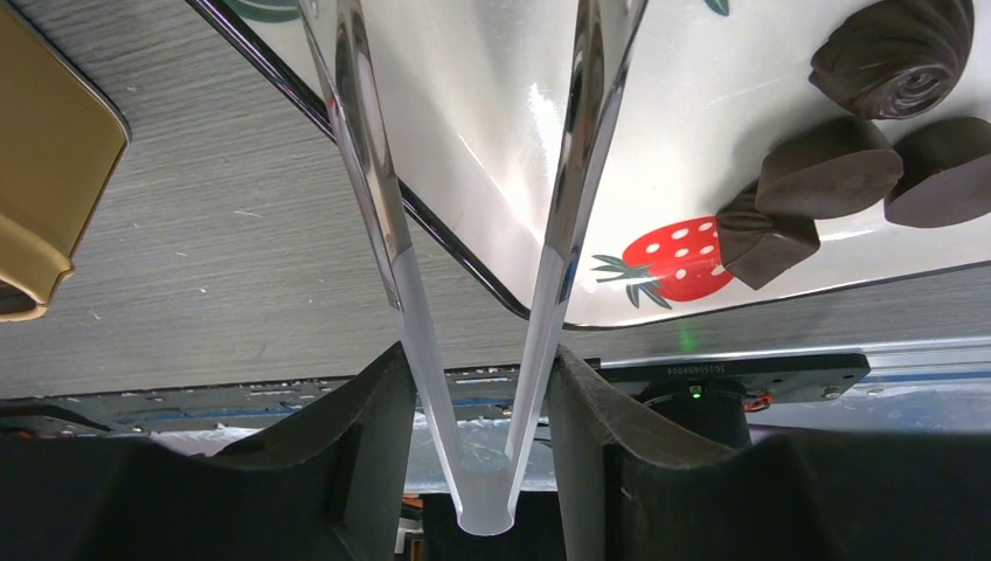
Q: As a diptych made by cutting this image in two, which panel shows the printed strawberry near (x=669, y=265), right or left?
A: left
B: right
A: B: right
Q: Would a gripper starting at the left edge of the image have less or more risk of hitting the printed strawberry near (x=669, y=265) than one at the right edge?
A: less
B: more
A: A: less
